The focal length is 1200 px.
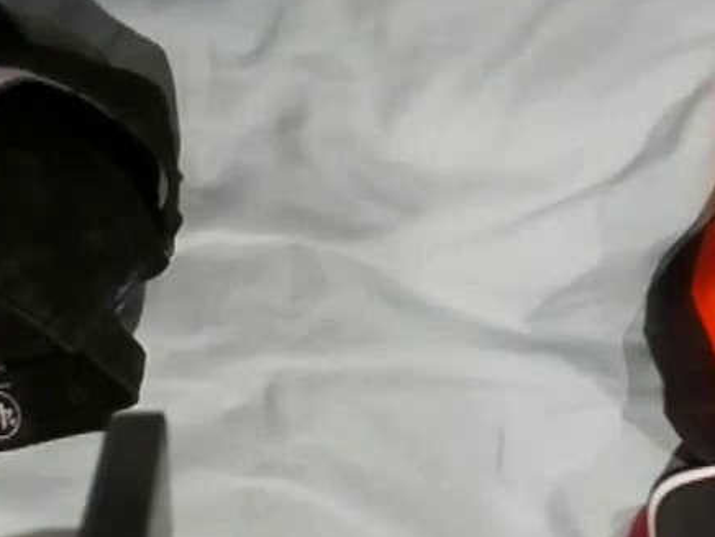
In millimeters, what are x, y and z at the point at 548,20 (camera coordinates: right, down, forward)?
(73, -96, 482)

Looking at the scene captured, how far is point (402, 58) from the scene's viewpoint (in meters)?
0.484

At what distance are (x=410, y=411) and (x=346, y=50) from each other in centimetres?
18.4

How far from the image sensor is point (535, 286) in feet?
1.788

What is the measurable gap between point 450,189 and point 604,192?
66mm

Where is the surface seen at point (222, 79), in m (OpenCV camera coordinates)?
(-0.055, -0.075, 0.483)

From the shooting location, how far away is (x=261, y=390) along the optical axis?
562mm

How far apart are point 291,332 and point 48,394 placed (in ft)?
0.370

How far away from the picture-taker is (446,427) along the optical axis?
582 millimetres

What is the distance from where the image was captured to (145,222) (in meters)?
0.430

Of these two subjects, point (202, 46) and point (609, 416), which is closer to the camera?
point (202, 46)

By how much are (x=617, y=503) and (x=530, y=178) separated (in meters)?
0.195

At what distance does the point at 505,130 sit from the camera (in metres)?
0.504

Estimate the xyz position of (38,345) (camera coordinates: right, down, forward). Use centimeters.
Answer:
(-13.6, 3.3, 50.2)

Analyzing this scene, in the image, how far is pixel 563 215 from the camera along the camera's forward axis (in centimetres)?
52.7

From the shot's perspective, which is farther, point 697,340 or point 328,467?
point 328,467

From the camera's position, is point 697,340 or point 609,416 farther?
point 609,416

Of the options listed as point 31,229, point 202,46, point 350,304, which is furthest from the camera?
point 350,304

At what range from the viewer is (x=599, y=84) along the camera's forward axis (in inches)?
19.60

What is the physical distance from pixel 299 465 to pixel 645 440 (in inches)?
6.69

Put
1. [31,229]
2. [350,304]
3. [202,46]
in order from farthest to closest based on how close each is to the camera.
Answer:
[350,304] > [202,46] > [31,229]

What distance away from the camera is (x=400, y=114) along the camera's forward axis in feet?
1.628

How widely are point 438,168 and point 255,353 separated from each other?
0.399 feet
